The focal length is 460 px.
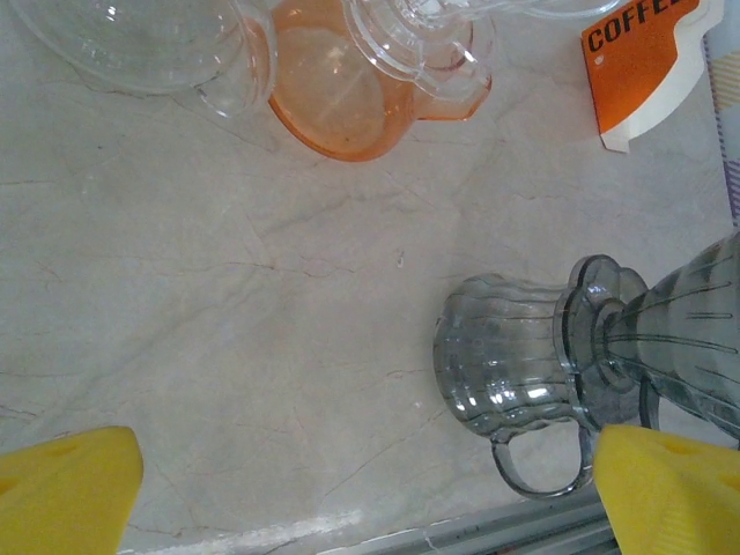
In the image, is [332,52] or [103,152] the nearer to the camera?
[103,152]

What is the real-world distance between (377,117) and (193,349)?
18.7cm

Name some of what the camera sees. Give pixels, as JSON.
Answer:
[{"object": "grey glass carafe", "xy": [509, 359]}]

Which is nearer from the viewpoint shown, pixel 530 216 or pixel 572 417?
pixel 572 417

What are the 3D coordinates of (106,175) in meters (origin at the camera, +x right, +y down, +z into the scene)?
(-0.119, -0.048, 0.210)

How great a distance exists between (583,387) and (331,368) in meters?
0.130

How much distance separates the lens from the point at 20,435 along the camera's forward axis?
178 mm

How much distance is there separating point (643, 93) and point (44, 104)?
18.78 inches

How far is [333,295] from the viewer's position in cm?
26.6

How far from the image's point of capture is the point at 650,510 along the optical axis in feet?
0.250

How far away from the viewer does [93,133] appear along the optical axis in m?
0.209

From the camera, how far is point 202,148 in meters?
0.237

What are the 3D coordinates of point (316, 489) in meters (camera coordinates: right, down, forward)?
(-0.025, 0.112, 0.241)

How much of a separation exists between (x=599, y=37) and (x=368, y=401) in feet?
1.453

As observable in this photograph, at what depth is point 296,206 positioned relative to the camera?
10.29 inches

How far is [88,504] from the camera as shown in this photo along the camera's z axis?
7.7cm

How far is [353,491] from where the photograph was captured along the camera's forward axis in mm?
252

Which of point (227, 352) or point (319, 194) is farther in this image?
point (319, 194)
